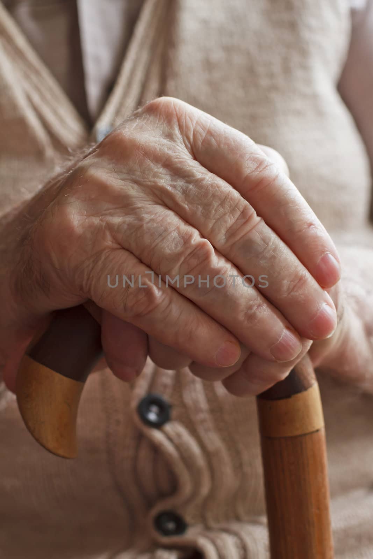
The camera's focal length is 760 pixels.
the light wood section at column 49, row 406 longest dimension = 3.9 cm
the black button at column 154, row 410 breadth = 1.7 cm
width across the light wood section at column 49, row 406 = 2.3 cm
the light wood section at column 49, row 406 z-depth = 27.1 cm
